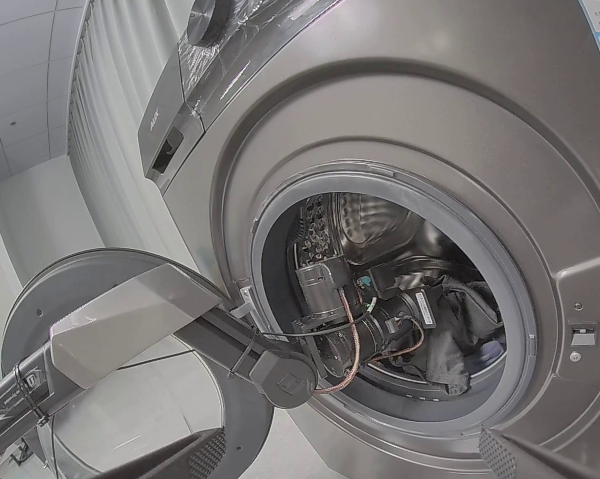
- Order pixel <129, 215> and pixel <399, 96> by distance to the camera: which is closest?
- Pixel <399, 96>.
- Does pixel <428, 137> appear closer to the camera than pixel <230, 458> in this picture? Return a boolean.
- True
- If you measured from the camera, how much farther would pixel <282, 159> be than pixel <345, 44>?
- Looks like 9.0 cm.
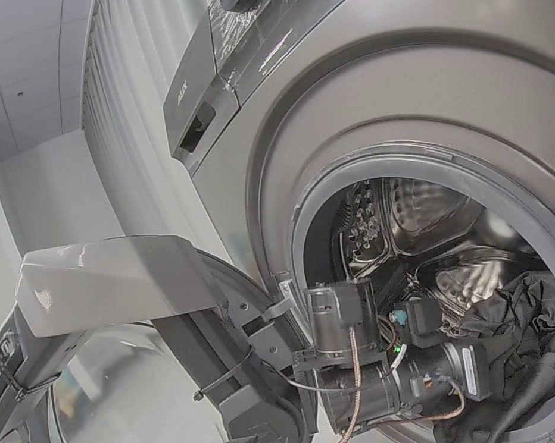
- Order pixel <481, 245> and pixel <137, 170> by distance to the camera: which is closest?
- Pixel <481, 245>.
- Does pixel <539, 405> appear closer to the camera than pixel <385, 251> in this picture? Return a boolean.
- True
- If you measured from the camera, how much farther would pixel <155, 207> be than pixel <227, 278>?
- Looks like 225.5 cm.
